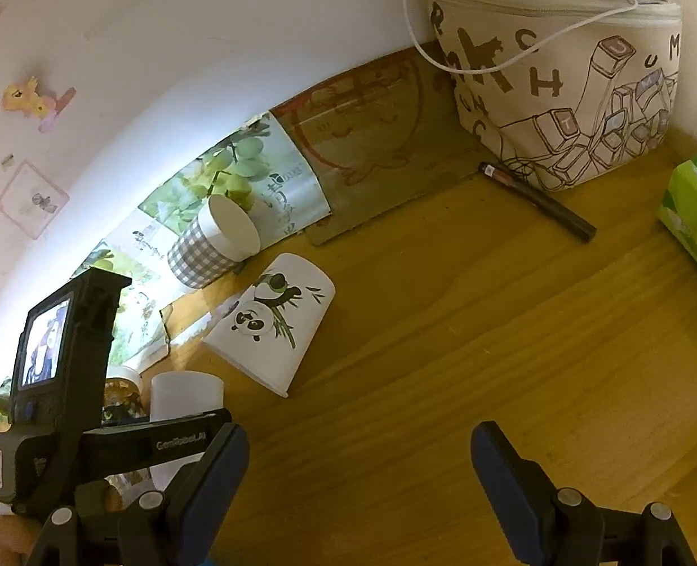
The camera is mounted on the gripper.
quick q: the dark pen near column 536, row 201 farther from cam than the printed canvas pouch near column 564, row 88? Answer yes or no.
yes
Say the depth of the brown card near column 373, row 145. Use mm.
332 mm
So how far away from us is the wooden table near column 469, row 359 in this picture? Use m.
0.210 m
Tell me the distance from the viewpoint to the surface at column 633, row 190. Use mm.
219 mm
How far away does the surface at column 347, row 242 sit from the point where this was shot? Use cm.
29.8 cm
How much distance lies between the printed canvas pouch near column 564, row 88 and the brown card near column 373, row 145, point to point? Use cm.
19.9 cm
